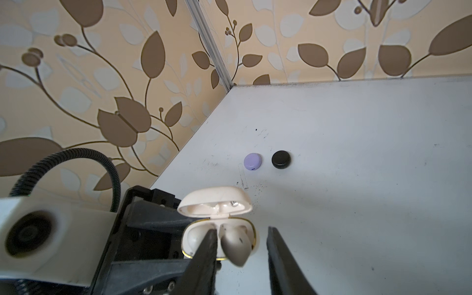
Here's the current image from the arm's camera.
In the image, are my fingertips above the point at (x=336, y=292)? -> Yes.
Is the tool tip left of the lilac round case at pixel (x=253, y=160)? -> yes
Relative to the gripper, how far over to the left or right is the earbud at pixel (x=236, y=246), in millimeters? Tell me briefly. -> 2 mm left.
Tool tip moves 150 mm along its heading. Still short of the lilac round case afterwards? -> yes
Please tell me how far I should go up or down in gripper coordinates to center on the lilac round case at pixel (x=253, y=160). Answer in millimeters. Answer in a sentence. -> It's 158 mm down.
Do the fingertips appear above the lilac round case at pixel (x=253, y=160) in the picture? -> No.
